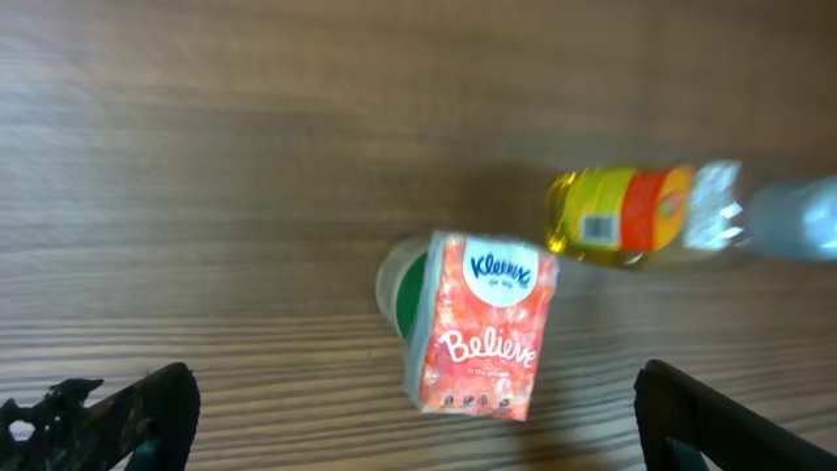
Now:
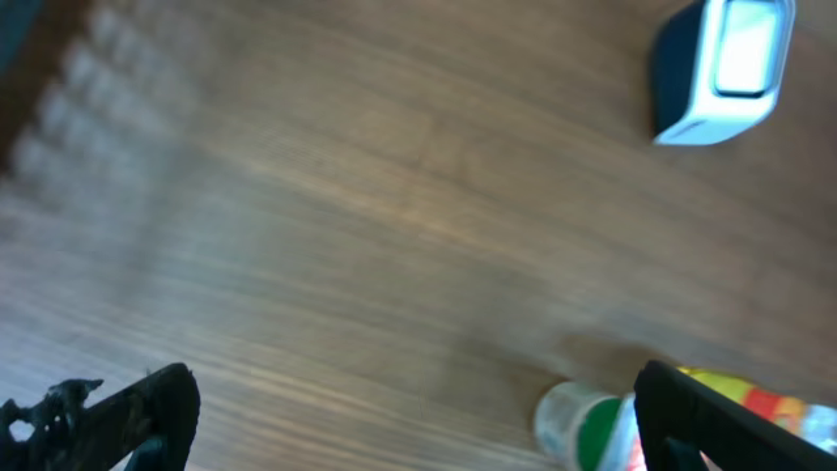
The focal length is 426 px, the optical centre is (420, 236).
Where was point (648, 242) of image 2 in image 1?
[486, 24]
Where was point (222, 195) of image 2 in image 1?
out of view
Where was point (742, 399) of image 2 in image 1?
[622, 196]
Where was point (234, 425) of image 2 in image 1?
out of view
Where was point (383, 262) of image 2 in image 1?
[83, 153]
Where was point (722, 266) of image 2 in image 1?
[598, 33]
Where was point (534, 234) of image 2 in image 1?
[310, 54]
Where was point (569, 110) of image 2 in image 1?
out of view
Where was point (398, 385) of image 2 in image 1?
[169, 310]
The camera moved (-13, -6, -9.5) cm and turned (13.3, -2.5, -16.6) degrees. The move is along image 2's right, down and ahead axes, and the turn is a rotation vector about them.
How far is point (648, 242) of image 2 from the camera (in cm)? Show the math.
Same point in image 1: (486, 24)
Lens distortion: small
Without the rotation = (486, 24) rotated by (-13.3, 2.5, 16.6) degrees = (540, 161)
Disparity in x = 540 - 648 = -108 px
Pixels from centre = 540 - 420 = 120 px
Depth = (focal length * move right - pixels from centre * move ahead) / disparity = (426 * (-13) - 120 * (-9.5)) / (-108) = (-5538 - (-1140)) / (-108) = -4398 / (-108) = 40.7 cm
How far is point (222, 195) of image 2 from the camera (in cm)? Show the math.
Same point in image 1: out of view, so can't triangulate
Estimated depth ≈ 31.5 cm
